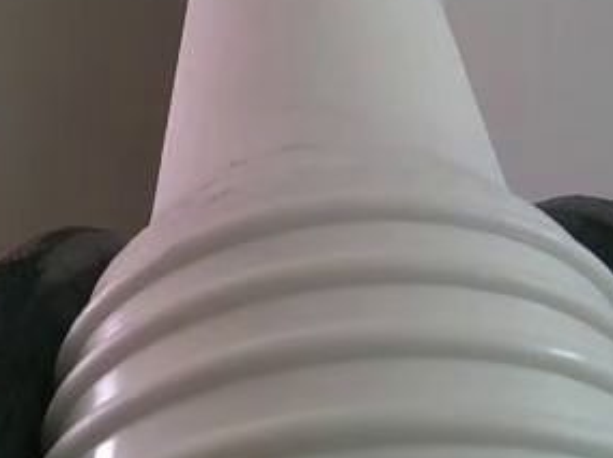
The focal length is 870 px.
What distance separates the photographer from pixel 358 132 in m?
0.074

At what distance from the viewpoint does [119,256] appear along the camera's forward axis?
0.071 m

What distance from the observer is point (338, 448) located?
0.056 m

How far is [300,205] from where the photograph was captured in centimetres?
6.4

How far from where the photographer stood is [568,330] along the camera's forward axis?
0.063 m

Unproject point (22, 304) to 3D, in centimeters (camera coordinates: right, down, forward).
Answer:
(-2.3, 0.6, 7.0)

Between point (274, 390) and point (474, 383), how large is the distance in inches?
0.51

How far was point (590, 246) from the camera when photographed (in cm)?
7.9

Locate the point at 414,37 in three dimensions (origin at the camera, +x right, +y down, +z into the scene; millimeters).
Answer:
(10, -19, 84)

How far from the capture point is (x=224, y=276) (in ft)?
0.199

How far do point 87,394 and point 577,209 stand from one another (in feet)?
0.153

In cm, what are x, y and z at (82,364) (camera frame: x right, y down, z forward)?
(-1.6, 1.0, 6.2)

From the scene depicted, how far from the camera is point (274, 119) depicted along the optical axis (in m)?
0.076

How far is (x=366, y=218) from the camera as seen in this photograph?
0.210 feet
